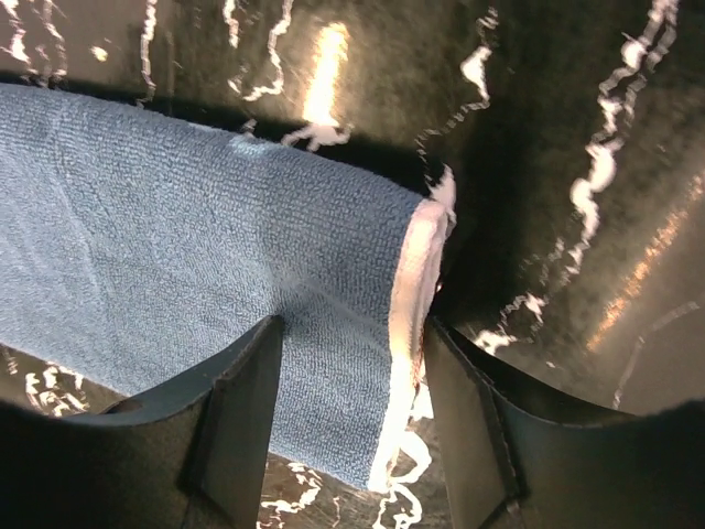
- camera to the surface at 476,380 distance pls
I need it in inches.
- 3.5 in.
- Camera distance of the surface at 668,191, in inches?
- 4.3 in.
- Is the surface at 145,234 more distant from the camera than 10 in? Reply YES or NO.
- NO.
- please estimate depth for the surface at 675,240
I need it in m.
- 0.114 m.
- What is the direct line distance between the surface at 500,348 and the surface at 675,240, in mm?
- 60 mm.
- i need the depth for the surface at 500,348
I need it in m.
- 0.147 m.
